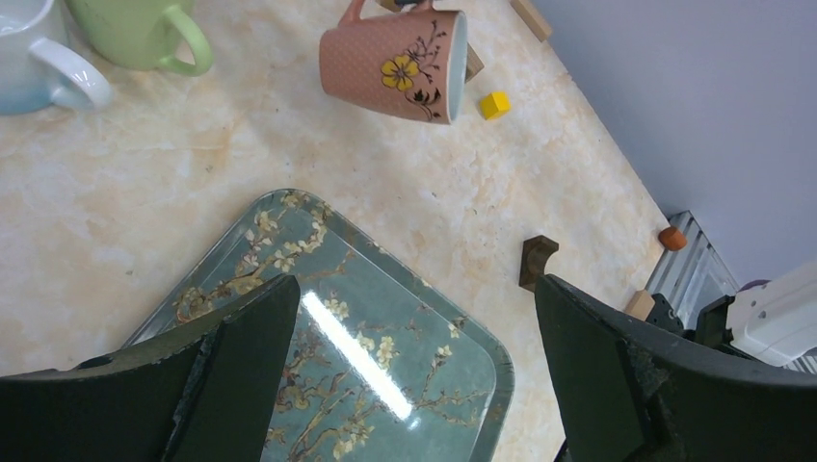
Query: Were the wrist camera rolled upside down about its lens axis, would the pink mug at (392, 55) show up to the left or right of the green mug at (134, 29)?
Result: left
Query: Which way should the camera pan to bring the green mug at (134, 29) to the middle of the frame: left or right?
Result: left
